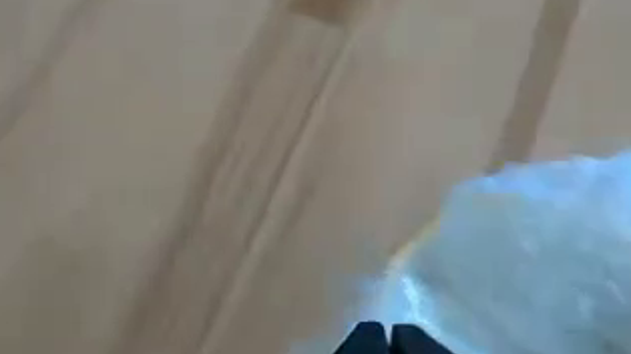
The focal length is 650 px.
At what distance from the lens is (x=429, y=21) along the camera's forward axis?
10.99 inches

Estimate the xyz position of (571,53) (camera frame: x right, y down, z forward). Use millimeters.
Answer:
(107, -51, 271)

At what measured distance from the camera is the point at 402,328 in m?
0.10

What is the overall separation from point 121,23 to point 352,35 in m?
0.10

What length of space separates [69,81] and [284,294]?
12.7cm

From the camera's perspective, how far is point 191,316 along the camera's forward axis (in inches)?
9.56

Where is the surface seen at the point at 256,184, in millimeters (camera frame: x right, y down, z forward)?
(-23, 3, 259)

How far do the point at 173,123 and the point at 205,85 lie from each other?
0.82 inches

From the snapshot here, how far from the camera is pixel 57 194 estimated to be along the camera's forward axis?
10.32 inches

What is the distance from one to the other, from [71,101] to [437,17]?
15.6 cm

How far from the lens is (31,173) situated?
10.45 inches

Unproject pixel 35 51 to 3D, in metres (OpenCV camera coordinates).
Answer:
(-0.117, -0.052, 0.284)

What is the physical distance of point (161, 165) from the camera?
264mm

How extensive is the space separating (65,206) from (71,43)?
0.07 metres

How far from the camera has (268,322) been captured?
241 mm

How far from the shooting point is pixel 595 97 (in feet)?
0.86

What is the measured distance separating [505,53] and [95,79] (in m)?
0.17

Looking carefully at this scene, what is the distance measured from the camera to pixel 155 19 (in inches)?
11.28
